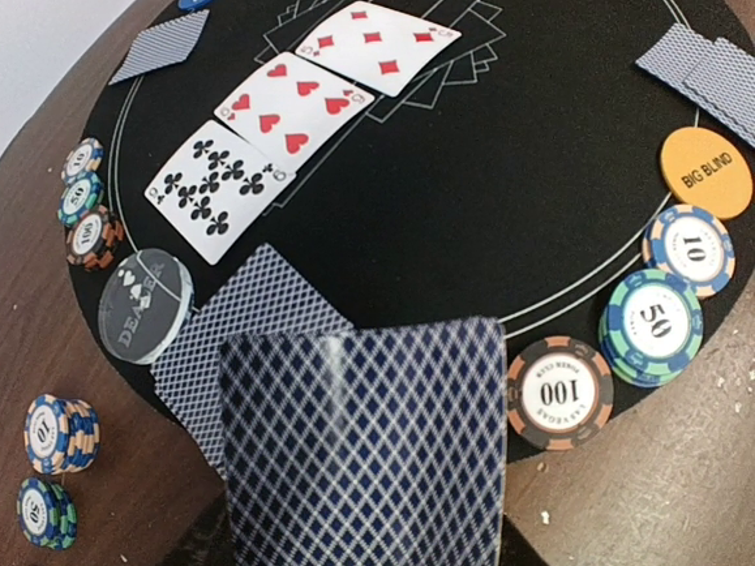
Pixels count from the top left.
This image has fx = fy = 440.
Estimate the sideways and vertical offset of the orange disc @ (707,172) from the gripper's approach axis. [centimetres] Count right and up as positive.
(15.7, 6.7)

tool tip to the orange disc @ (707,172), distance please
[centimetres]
19.3

